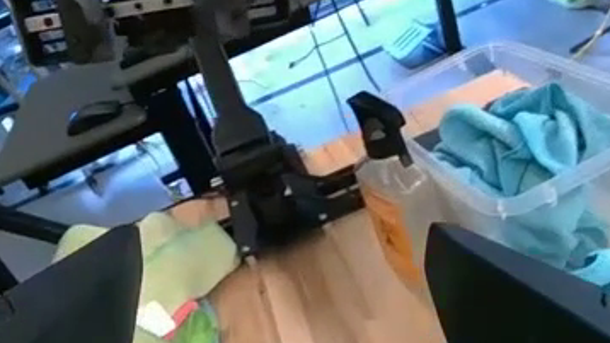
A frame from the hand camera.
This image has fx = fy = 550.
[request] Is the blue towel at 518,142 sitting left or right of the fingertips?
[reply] right
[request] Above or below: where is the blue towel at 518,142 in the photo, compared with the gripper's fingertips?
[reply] above
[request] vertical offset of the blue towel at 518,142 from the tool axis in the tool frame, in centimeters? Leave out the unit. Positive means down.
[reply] 10.9
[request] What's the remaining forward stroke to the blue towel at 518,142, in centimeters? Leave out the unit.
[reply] 36.6
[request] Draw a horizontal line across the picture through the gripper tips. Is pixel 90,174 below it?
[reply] no
